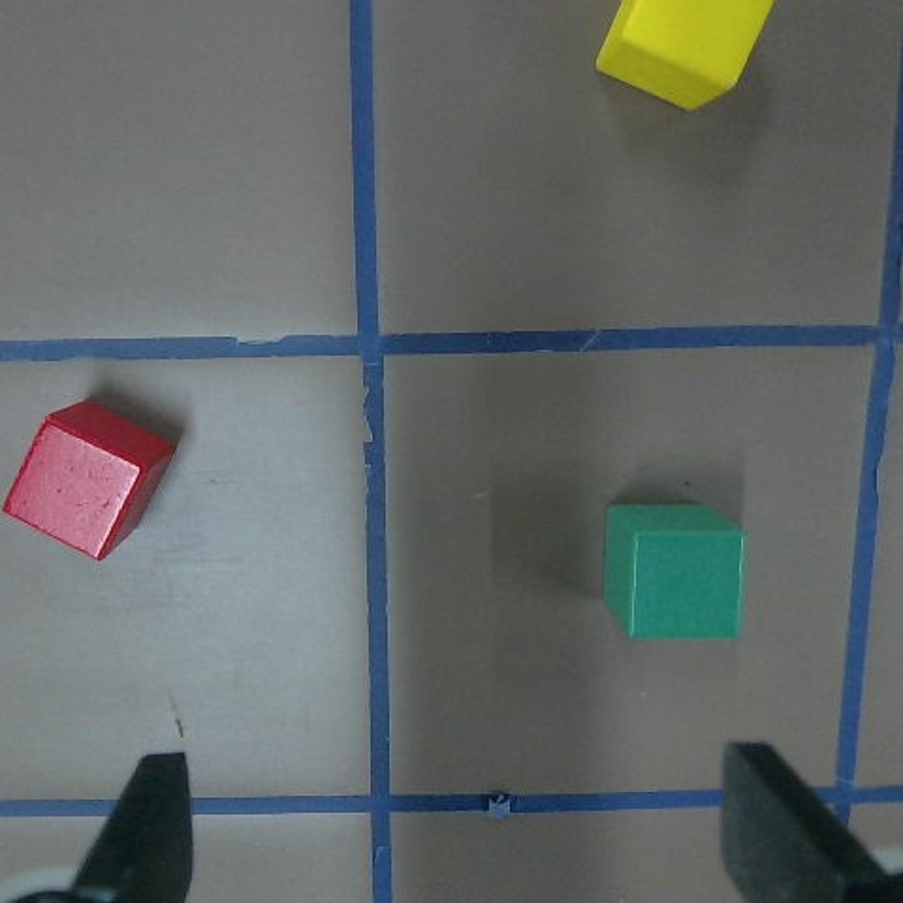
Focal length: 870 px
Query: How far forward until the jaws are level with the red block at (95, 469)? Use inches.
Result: I'd say 8.4 in.
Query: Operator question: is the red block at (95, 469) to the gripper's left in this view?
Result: yes
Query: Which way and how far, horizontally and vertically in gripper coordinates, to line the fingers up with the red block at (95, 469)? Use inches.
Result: It's 5.3 in to the left and 1.1 in up.
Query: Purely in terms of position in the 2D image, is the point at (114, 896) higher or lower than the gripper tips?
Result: The point at (114, 896) is lower in the 2D image.
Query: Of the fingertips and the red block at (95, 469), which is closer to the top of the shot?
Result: The red block at (95, 469) is closer to the top edge than the fingertips.
